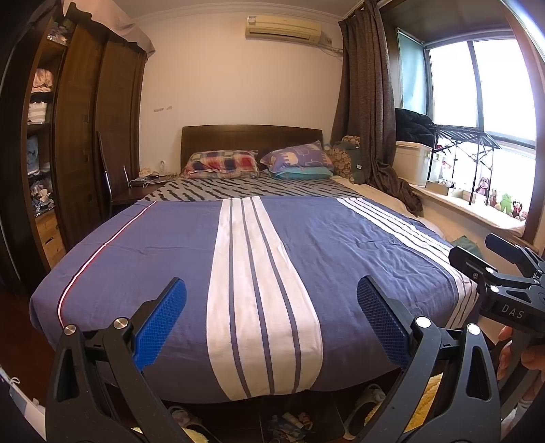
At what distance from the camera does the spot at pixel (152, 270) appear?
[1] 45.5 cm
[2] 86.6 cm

[1] 45.5 cm

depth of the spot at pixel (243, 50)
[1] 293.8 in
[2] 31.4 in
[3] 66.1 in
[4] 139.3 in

[3] 66.1 in

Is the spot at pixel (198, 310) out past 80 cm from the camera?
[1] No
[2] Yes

[1] No

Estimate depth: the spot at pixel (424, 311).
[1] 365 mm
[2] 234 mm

[1] 365 mm

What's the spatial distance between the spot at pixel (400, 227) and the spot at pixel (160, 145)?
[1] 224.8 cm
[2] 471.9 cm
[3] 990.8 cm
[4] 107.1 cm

[1] 224.8 cm

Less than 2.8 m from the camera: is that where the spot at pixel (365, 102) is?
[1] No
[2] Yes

[2] Yes

